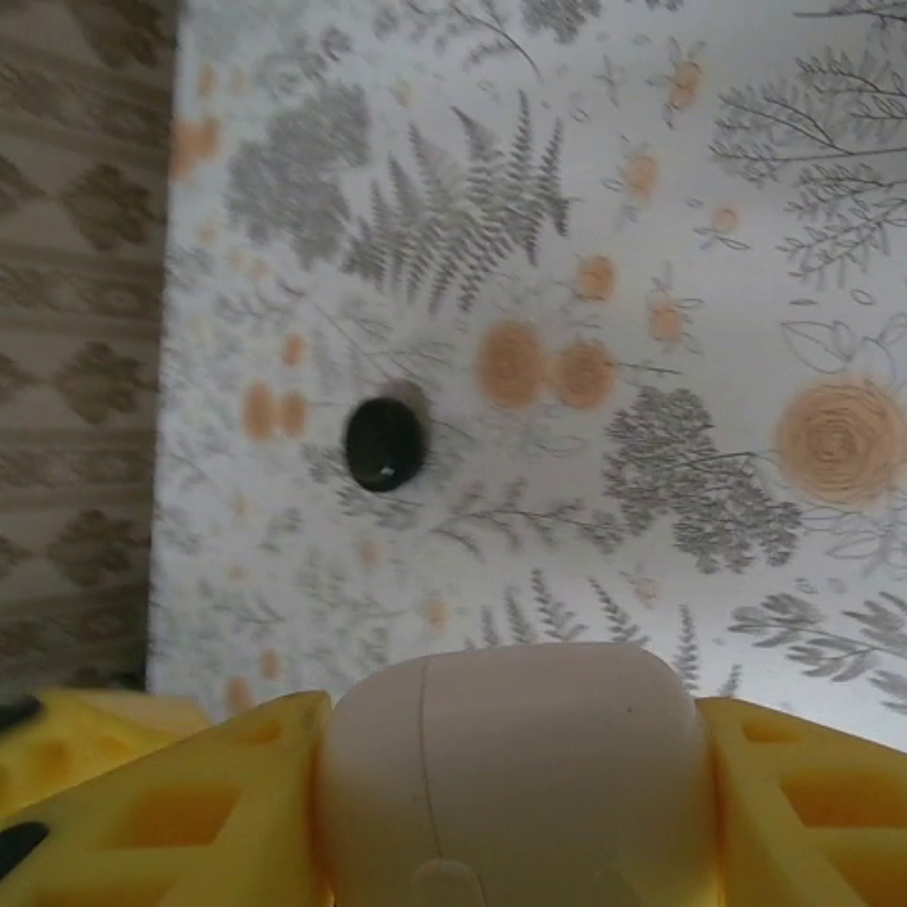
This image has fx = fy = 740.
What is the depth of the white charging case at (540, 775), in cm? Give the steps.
Physical size ~ 3.9 cm
Edges: (320, 775), (709, 775)
Size in the image = 709 - 320 = 389 px
Distance from the camera = focal length * physical size / size in the image = 740 * 3.9 / 389 = 7.4 cm
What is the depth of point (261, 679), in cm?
48.6
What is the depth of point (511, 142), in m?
0.33
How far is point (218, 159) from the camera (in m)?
0.51
